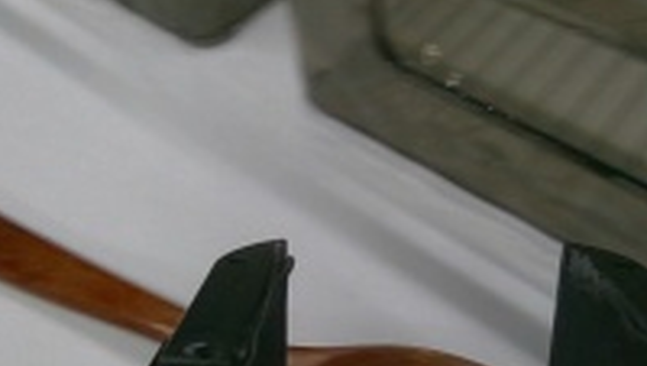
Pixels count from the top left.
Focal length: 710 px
[INFO] pixel x=645, y=247 observed depth: 15cm
[INFO] lens-to-pixel x=186, y=228 distance: 18cm
[INFO] camera range to pixel x=493, y=357: 15cm
[INFO] d(pixel x=493, y=357, pixel x=147, y=170): 11cm
[INFO] pixel x=263, y=335 vs pixel x=88, y=11 farther: pixel x=88, y=11
[INFO] depth order pixel x=147, y=170 vs pixel x=486, y=331 - farther: pixel x=147, y=170
